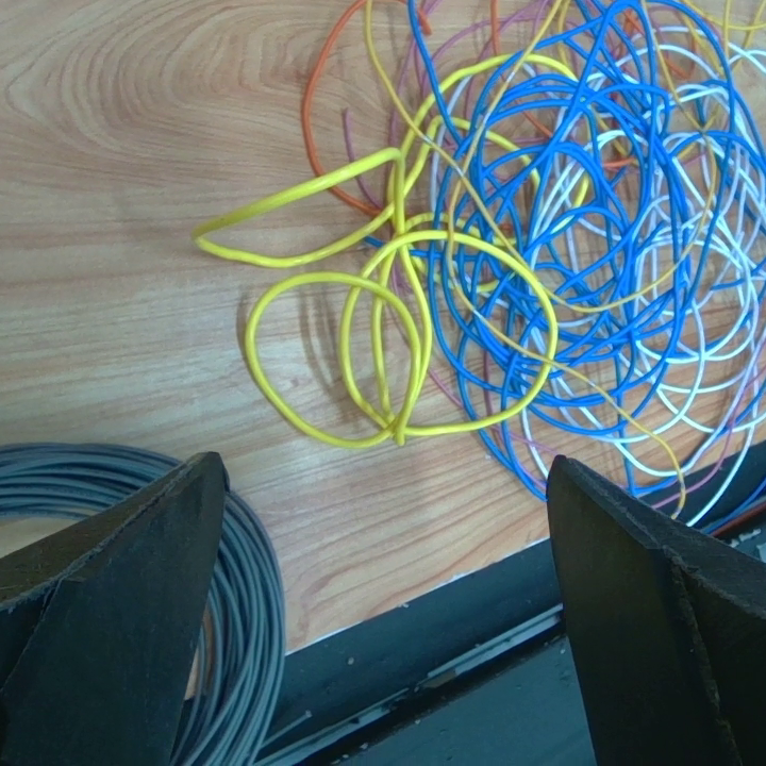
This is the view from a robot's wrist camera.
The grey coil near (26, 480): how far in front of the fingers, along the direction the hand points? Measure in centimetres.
0.7 cm

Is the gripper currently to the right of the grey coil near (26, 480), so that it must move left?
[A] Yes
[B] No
[A] Yes

